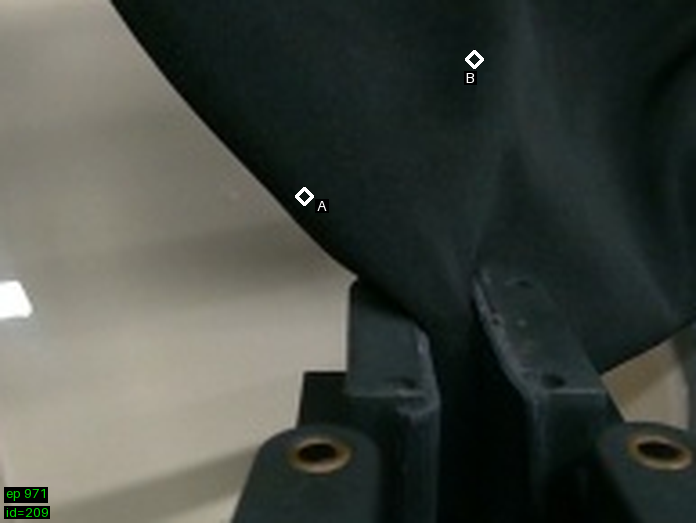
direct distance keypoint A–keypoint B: 2.2 in
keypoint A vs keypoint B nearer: keypoint A
